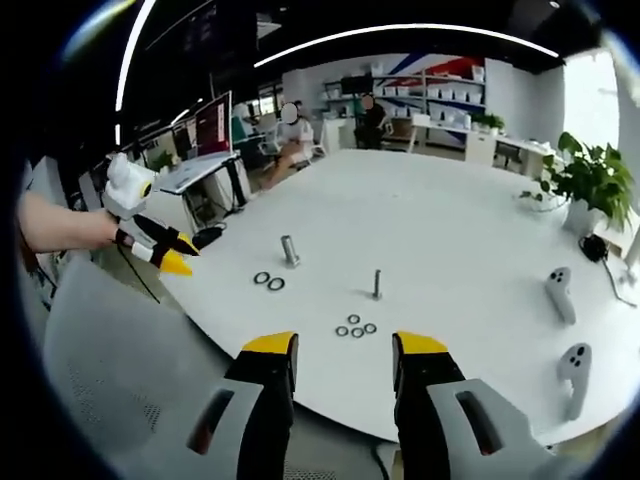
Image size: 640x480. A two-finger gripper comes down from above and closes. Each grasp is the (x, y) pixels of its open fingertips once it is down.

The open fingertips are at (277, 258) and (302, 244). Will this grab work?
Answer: Yes

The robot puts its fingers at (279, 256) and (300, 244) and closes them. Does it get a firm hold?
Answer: Yes

